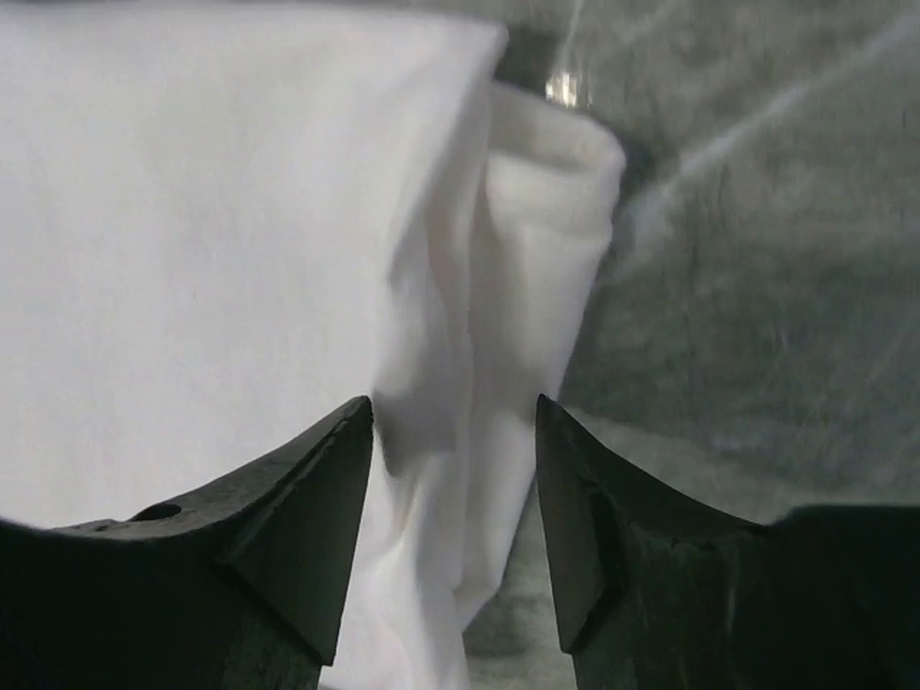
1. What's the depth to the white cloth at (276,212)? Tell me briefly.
About 15.1 cm from the camera.
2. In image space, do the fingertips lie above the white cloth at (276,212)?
No.
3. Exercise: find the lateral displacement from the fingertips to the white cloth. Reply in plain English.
4.7 cm to the left to line up with the white cloth.
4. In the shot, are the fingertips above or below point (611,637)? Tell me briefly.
In the shot, the fingertips are above point (611,637).
